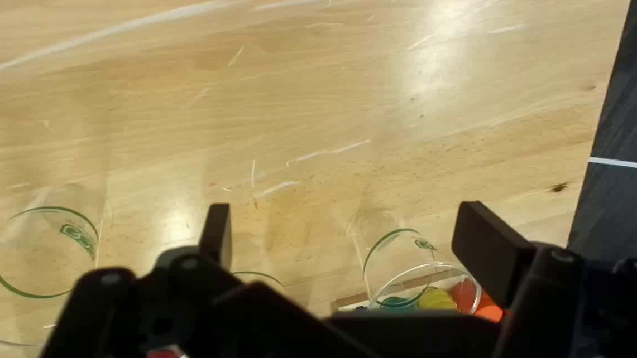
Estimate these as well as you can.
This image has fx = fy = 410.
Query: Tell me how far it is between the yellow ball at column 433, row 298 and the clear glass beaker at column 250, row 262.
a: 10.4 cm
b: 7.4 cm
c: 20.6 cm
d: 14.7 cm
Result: c: 20.6 cm
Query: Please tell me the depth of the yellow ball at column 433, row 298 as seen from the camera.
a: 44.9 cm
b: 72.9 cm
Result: a: 44.9 cm
